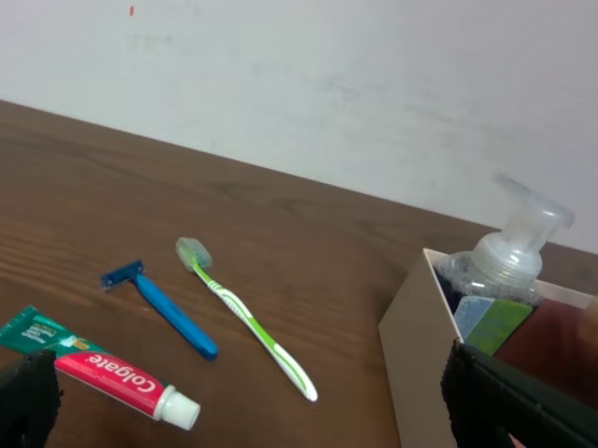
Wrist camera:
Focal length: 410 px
Operator: how far ahead along the gripper direction is the blue razor
I need it in inches. Number only.
Robot: 8.7
Operator: At what distance from the camera does the green toothbrush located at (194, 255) appear? I need it in inches. Number only.
Robot: 15.0
Operator: How far are you from the toothpaste tube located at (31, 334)? Measure from the fingertips. I need it in inches. Number only.
Robot: 9.1
Operator: left or right to line up w/ the green toothbrush?
Robot: left
Operator: Where is the soap bottle located at (493, 273) left-right relative to the gripper fingers, and how far? I need it in inches. Number only. Positive means right.
Robot: 7.0
